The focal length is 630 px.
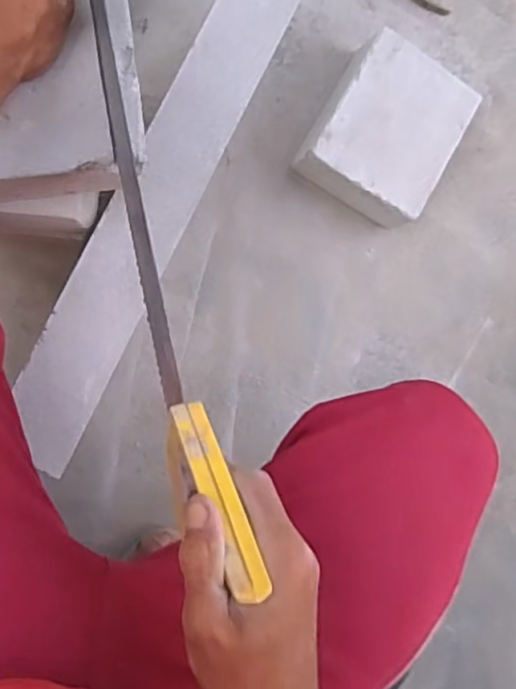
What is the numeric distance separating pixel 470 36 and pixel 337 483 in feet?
2.276

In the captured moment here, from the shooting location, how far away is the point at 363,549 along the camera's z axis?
504 mm

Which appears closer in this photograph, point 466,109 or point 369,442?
point 369,442

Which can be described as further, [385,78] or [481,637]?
[481,637]

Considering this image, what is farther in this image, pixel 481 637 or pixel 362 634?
pixel 481 637

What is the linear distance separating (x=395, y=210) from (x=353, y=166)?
0.075 metres

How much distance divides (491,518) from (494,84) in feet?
1.913

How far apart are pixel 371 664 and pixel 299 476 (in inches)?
5.39

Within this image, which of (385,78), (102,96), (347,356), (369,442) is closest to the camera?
(102,96)

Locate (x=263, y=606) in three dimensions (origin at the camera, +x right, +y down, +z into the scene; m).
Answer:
(-0.001, 0.135, 0.351)

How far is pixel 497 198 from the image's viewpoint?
0.912 metres

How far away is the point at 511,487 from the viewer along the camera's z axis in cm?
89.7

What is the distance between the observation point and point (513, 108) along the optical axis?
92.4cm

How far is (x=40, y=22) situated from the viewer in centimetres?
39.9

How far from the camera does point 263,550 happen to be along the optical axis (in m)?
0.364

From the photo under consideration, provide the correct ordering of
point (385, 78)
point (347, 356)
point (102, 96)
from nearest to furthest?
1. point (102, 96)
2. point (385, 78)
3. point (347, 356)

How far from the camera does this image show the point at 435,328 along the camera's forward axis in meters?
0.889

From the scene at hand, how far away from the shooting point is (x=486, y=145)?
902mm

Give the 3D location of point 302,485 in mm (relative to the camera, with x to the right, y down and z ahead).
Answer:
(29, 108, 524)

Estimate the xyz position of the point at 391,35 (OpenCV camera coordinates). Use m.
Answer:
(0.155, -0.380, 0.773)

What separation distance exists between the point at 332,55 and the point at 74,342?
54.2cm

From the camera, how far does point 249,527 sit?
0.369 metres

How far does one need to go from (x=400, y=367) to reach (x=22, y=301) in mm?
494
